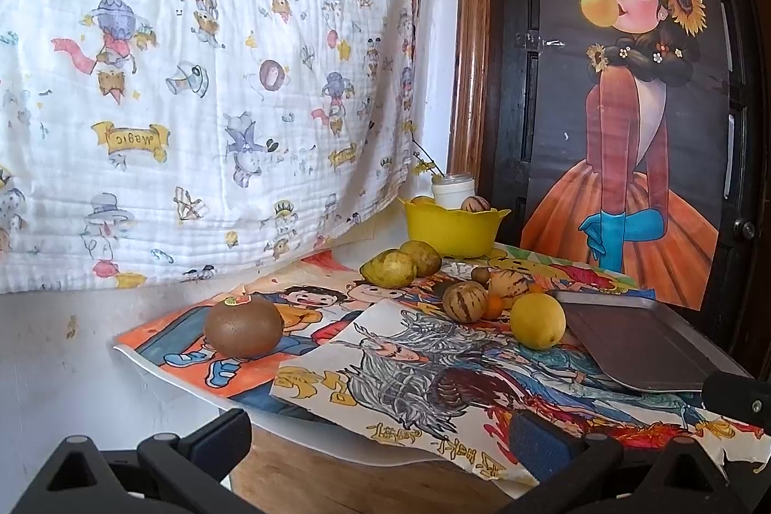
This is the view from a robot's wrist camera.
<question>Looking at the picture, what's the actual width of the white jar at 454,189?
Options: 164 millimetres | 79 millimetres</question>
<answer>79 millimetres</answer>
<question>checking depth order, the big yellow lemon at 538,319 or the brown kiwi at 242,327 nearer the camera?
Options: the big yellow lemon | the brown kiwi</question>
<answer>the brown kiwi</answer>
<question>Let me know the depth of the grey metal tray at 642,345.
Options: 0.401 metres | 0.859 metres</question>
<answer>0.401 metres</answer>
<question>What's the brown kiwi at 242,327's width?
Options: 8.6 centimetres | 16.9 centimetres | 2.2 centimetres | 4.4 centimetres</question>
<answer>4.4 centimetres</answer>
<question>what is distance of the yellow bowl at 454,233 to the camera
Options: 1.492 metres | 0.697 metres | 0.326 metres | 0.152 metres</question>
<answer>0.697 metres</answer>
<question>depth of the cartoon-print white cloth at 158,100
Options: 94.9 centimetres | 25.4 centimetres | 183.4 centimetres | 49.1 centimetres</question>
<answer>25.4 centimetres</answer>
